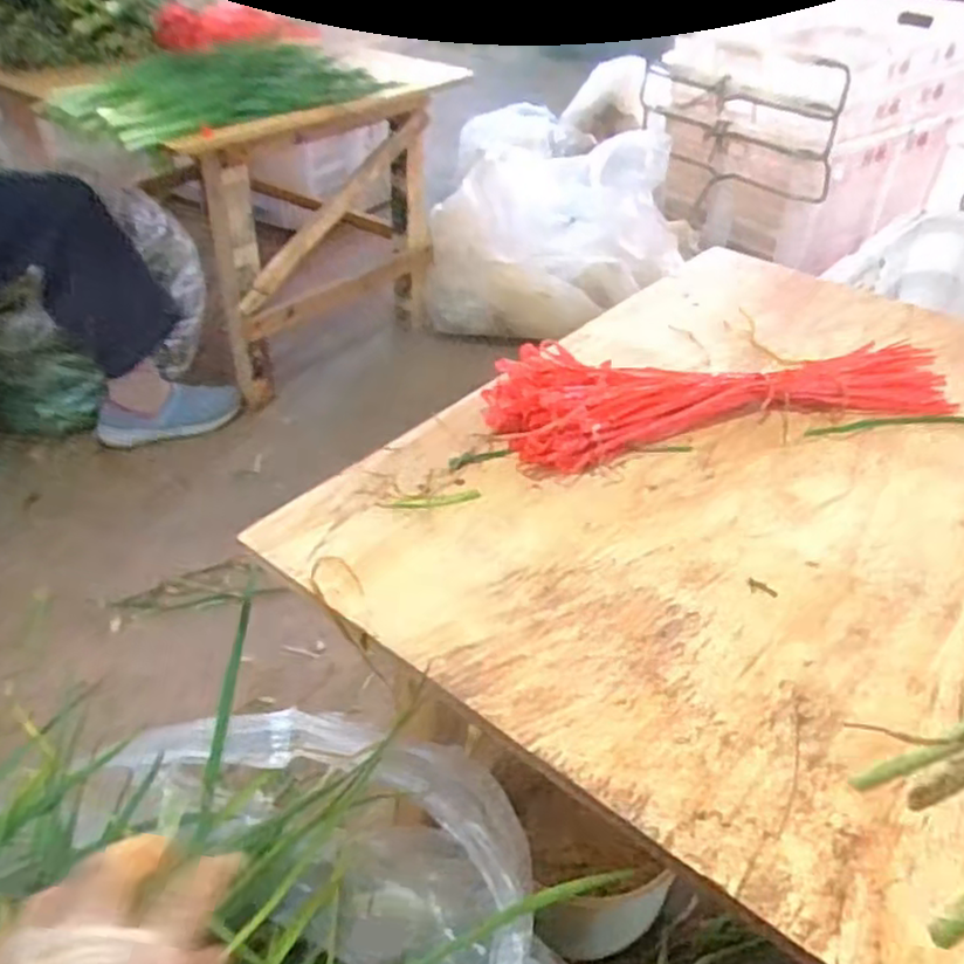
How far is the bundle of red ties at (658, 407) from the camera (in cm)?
62.4
